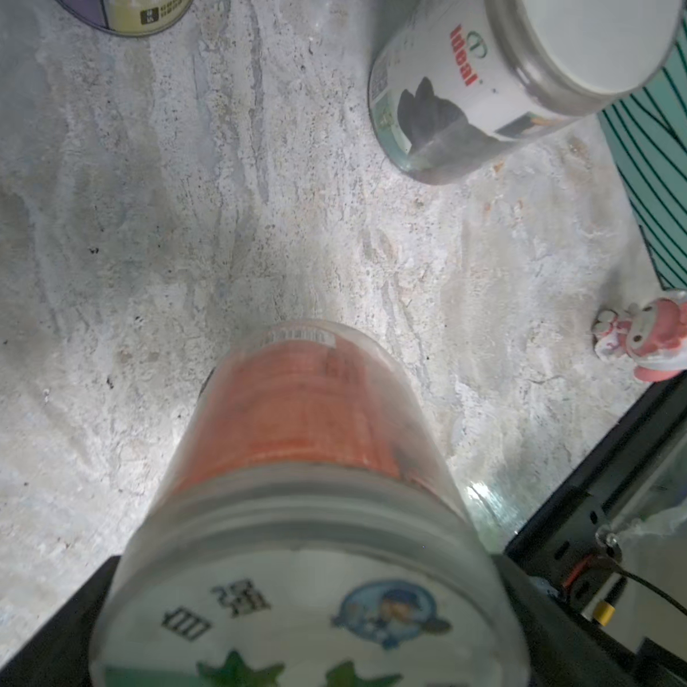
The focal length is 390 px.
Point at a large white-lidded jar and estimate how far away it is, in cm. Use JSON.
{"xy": [489, 72], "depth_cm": 14.3}
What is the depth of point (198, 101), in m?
0.187
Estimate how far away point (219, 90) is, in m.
0.190
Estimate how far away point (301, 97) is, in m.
0.202
